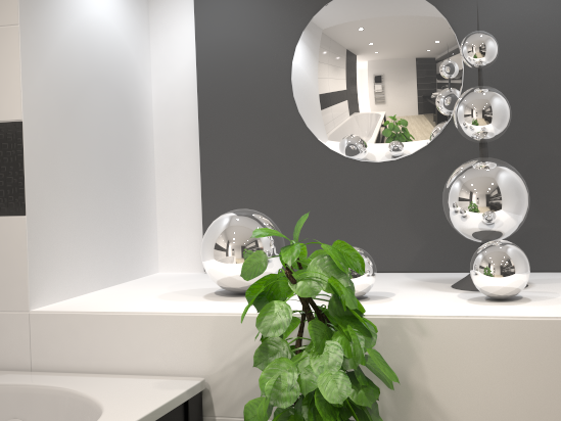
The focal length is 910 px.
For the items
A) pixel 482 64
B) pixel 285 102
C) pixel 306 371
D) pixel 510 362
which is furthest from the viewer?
pixel 285 102

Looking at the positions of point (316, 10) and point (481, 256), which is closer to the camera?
point (481, 256)

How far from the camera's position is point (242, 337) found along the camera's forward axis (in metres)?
2.48

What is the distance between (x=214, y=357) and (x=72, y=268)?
661 millimetres

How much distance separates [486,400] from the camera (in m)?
2.29

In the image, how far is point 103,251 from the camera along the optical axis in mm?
3102

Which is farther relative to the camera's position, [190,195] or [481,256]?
[190,195]

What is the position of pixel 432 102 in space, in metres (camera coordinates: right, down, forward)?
(0.52, -0.37, 3.07)

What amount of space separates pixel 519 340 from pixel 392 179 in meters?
1.02

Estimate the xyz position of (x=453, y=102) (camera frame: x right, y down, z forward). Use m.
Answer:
(0.59, -0.37, 3.06)

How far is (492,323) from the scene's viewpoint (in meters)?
2.27

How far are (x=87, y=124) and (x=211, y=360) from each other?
0.96 metres

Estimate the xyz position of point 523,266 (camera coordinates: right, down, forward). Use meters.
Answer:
(0.66, 0.15, 2.44)

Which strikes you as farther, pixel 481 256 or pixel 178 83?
pixel 178 83

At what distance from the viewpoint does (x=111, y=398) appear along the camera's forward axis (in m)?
2.34

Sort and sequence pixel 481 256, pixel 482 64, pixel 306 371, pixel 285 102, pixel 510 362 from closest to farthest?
1. pixel 306 371
2. pixel 510 362
3. pixel 481 256
4. pixel 482 64
5. pixel 285 102

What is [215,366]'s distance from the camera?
8.26ft

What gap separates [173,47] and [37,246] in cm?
104

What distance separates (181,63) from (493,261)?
60.0 inches

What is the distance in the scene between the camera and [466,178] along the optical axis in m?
2.67

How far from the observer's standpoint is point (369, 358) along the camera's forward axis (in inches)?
86.3

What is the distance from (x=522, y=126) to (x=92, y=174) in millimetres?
1446

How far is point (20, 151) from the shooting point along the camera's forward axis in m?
2.67
